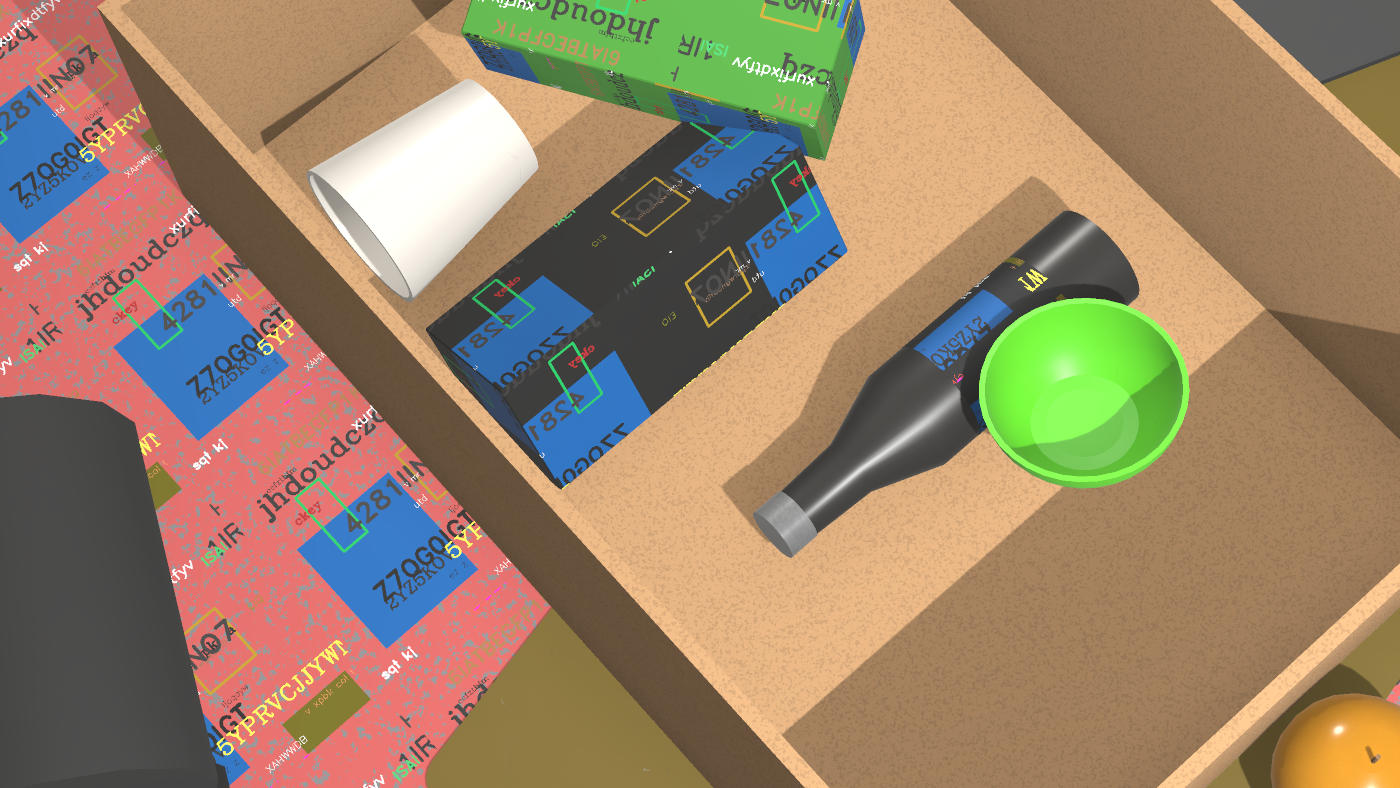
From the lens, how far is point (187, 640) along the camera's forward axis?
1398 mm

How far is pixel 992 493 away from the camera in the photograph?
1.418m

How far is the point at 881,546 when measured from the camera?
55.44 inches

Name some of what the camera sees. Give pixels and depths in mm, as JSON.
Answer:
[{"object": "bowl", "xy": [1084, 392], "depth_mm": 1387}, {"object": "bottle", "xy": [942, 379], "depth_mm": 1375}]

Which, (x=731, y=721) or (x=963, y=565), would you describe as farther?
(x=963, y=565)

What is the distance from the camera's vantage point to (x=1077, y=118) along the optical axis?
1.481 m

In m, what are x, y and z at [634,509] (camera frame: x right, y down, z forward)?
(-0.034, 0.060, 1.416)

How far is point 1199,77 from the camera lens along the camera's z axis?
133.2cm

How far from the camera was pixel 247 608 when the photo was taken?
4.604 feet

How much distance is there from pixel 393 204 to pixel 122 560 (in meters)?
0.612

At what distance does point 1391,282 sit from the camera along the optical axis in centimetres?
131.5

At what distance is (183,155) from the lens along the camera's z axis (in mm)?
1374

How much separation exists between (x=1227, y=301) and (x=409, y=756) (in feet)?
1.624

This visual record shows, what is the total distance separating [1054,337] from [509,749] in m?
0.348

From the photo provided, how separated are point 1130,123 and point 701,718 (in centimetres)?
41.2

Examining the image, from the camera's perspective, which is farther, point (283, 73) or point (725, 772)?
point (283, 73)

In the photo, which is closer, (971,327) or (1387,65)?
(971,327)

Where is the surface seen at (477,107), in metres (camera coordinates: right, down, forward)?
(-0.116, -0.149, 1.410)
